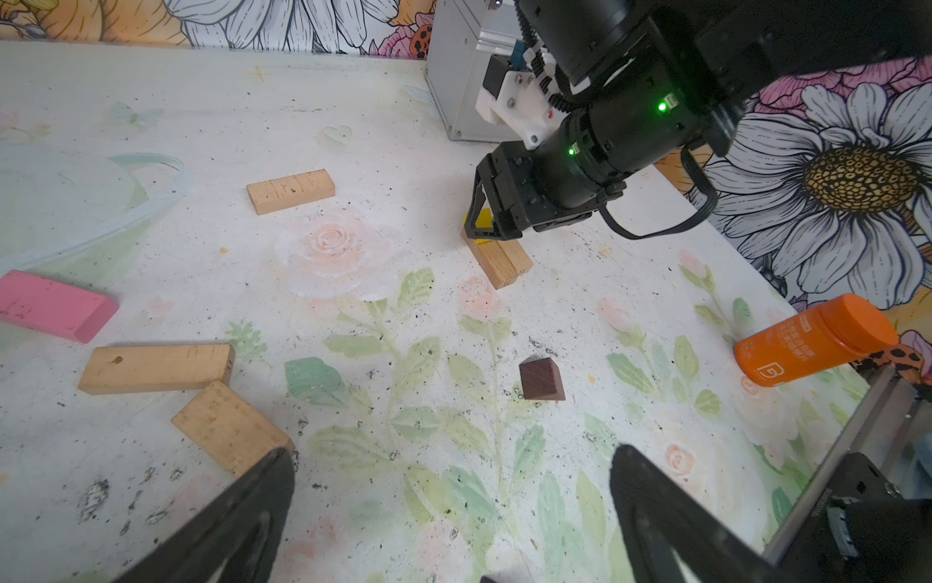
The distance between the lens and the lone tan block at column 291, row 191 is 32cm.
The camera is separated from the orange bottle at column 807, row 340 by 32cm.
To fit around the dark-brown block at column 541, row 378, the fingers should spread 3cm.
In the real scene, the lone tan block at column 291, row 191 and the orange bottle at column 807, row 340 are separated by 52cm, point to point.
